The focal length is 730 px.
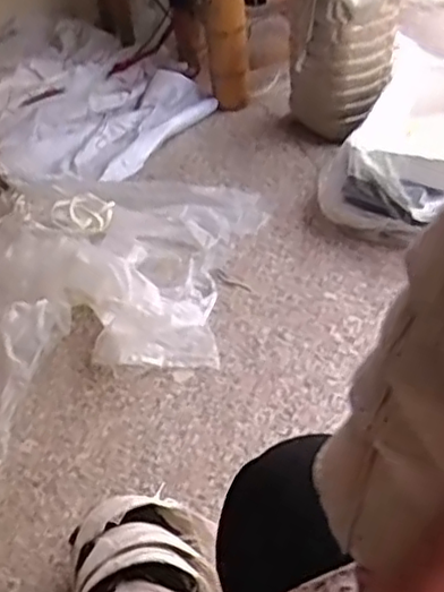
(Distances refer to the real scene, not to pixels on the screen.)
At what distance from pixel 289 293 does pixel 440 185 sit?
314 mm

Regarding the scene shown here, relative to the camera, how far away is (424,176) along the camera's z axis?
4.129 feet

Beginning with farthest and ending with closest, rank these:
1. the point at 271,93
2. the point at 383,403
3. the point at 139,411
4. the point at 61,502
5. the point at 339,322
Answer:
the point at 271,93 → the point at 339,322 → the point at 139,411 → the point at 61,502 → the point at 383,403

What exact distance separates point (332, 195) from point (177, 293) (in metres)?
0.334

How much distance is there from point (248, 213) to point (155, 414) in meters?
0.514

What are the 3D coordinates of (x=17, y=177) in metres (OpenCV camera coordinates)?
(-0.435, -0.252, 1.542)

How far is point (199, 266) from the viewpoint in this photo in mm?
1313

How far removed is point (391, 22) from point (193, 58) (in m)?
0.649

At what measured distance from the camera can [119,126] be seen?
5.658 feet

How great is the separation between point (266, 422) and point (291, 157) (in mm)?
756

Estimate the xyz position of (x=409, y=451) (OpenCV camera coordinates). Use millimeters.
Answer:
(63, 52, 246)

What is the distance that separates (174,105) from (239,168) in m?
0.297

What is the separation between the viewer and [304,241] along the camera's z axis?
1.345 meters

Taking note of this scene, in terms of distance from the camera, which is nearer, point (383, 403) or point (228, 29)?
point (383, 403)

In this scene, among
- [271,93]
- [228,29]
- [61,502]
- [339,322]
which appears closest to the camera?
[61,502]

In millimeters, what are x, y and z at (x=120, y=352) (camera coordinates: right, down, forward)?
(-159, 89, 1127)

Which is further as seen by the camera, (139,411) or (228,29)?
(228,29)

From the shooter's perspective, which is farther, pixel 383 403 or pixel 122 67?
pixel 122 67

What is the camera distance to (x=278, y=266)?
4.283 ft

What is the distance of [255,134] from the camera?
1708mm

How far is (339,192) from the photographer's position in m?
1.307

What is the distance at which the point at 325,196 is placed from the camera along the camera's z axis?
1329mm

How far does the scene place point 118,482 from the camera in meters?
0.975
